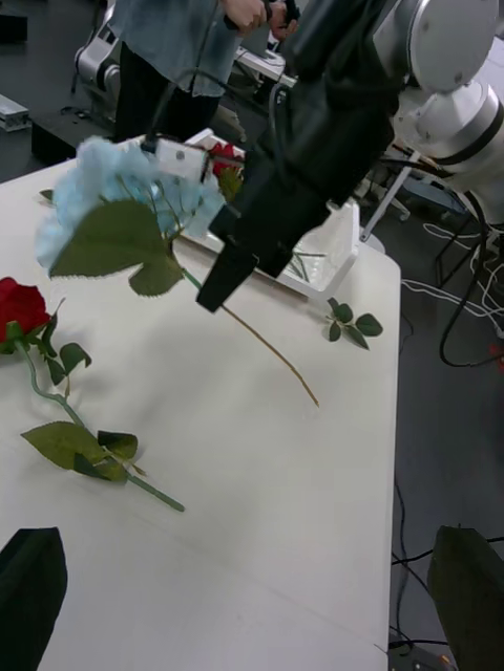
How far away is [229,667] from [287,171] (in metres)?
0.390

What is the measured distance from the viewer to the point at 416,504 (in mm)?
1544

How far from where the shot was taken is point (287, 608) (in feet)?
1.238

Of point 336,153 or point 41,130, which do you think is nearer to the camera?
point 336,153

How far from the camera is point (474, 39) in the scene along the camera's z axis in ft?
0.850

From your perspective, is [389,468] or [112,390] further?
[389,468]

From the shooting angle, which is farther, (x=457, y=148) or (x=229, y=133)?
(x=229, y=133)

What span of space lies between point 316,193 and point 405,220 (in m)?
3.864

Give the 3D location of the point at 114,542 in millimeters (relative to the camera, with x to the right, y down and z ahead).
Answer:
(-119, 183, 361)

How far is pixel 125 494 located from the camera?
1.294ft

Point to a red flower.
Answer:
(221, 157)

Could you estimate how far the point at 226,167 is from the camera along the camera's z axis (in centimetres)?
78.2

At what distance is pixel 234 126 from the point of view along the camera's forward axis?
3.469 metres

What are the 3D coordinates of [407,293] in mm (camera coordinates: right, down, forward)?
(1064, -288, 2766)

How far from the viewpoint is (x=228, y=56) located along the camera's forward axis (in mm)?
1218

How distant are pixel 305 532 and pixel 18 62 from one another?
369.7 centimetres

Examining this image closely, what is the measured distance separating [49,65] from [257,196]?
371.4 cm

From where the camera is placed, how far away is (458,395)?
2.142 m
